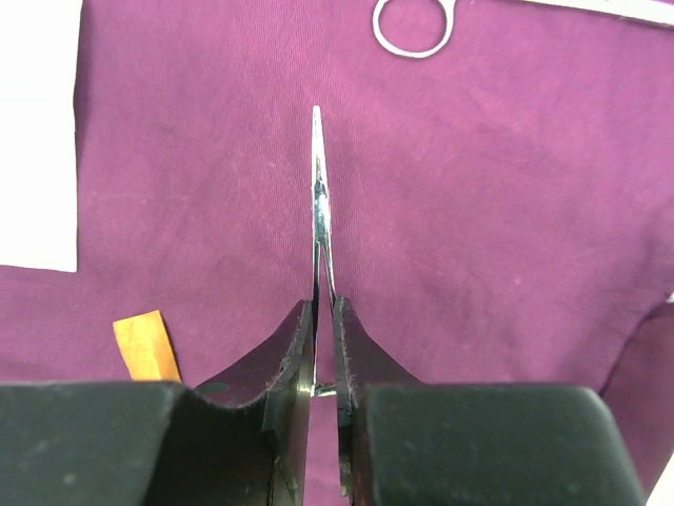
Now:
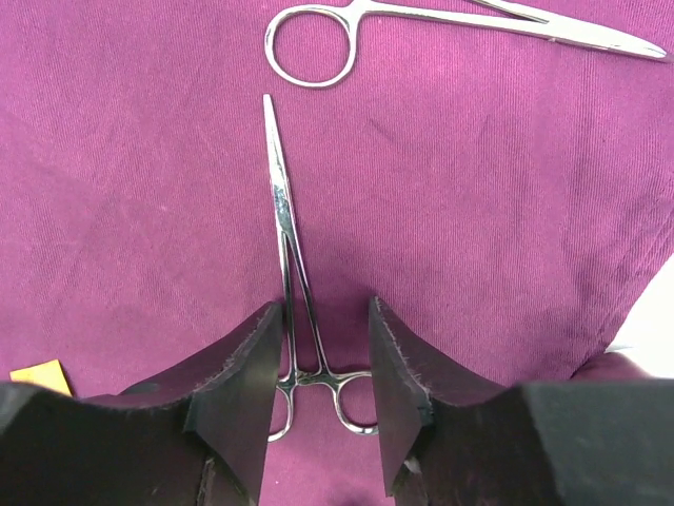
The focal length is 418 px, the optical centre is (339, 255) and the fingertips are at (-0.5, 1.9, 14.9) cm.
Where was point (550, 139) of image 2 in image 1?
[619, 105]
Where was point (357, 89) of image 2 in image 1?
[450, 60]
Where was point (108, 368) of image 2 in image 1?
[206, 318]
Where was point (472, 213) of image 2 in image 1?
[549, 171]
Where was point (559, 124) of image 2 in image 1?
[627, 92]
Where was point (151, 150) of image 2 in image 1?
[264, 112]
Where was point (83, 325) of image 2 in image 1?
[186, 276]
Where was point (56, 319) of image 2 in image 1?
[162, 270]
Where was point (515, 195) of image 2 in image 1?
[587, 156]
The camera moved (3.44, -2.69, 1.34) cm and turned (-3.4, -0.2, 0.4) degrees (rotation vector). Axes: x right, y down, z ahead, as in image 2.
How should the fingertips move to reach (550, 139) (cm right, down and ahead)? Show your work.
In image 1: (619, 105)
Lens distortion: small
Without the rotation = (619, 105) rotated by (3.4, 0.2, -0.4) degrees = (627, 74)
Parallax in x = 627 − 550 = 77 px
Pixels from centre = 627 − 339 = 288 px
Depth = (focal length × move right − pixels from centre × move ahead) ÷ parallax = (418 × 3.44 − 288 × 1.34) ÷ 77 = (1437.92 − 385.92) ÷ 77 = 1052 ÷ 77 = 13.7 cm
Right of the camera = (x − centre x) × depth ÷ focal length = (550 − 339) × 13.7 ÷ 418 = 6.9 cm
Down from the camera = (y − centre y) × depth ÷ focal length = (139 − 255) × 13.7 ÷ 418 = -3.8 cm
From the fingertips = (right, down, depth) − fingertips = (6.9, -3.8, 13.7) − (-0.5, 1.9, 14.9) = (7.4, -5.7, -1.2) cm
Would the fingertips close on that exact spot? no
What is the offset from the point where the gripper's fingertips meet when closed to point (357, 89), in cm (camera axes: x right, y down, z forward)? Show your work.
In image 1: (450, 60)
Lens distortion: small
Without the rotation = (450, 60) rotated by (3.4, 0.2, -0.4) degrees = (453, 28)
Parallax in x = 453 − 357 = 96 px
Pixels from centre = 453 − 339 = 114 px
Depth = (focal length × move right − pixels from centre × move ahead) ÷ parallax = (418 × 3.44 − 114 × 1.34) ÷ 96 = (1437.92 − 152.76) ÷ 96 = 1285.16 ÷ 96 = 13.4 cm
Right of the camera = (x − centre x) × depth ÷ focal length = (357 − 339) × 13.4 ÷ 418 = 0.6 cm
Down from the camera = (y − centre y) × depth ÷ focal length = (89 − 255) × 13.4 ÷ 418 = -5.3 cm
From the fingertips = (right, down, depth) − fingertips = (0.6, -5.3, 13.4) − (-0.5, 1.9, 14.9) = (1.1, -7.2, -1.5) cm
Would the fingertips close on that exact spot? no
